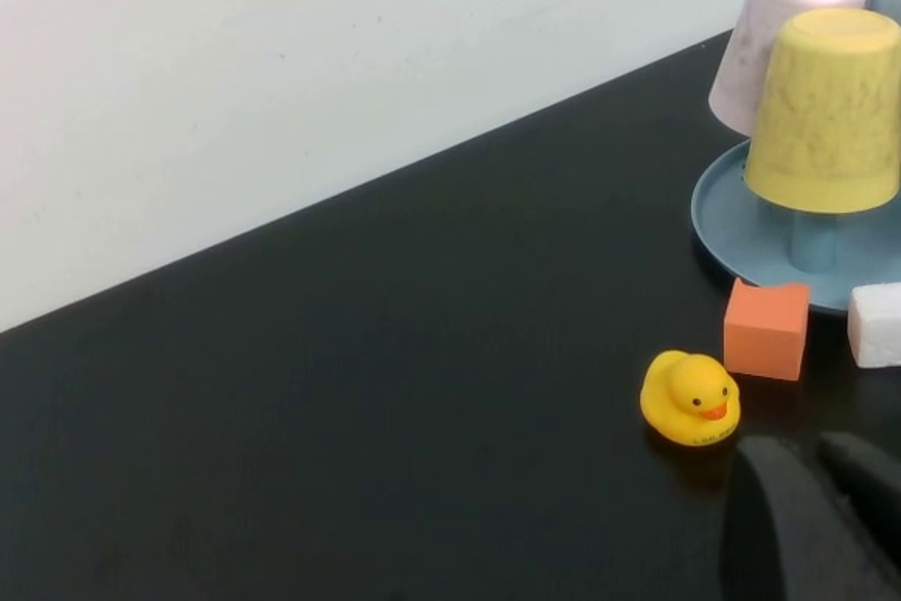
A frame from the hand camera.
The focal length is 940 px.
How about the rubber duck at (690, 396), does it exceed 23 millimetres across?
Answer: yep
i need the depth for the rubber duck at (690, 396)
Answer: approx. 442 millimetres
